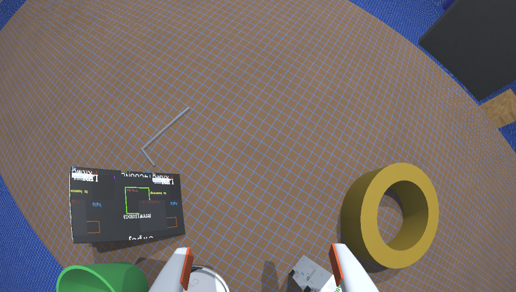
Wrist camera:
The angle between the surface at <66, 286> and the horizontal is 82 degrees.
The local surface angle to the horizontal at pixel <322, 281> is 90 degrees.
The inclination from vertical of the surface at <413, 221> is 0 degrees.
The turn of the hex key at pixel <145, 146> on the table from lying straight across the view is 44 degrees.
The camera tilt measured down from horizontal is 74 degrees.
